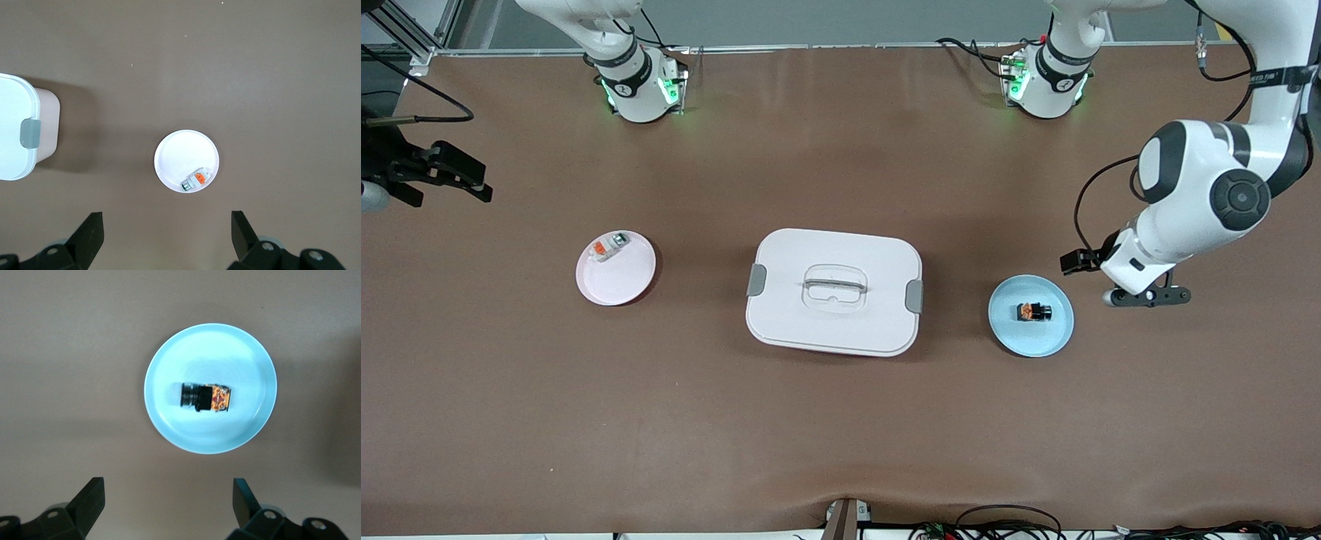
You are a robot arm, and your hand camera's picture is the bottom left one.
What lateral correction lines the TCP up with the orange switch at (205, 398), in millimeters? 42 millimeters to the right.
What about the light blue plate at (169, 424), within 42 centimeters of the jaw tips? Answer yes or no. Yes.
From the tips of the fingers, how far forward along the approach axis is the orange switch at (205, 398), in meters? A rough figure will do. 0.14 meters.
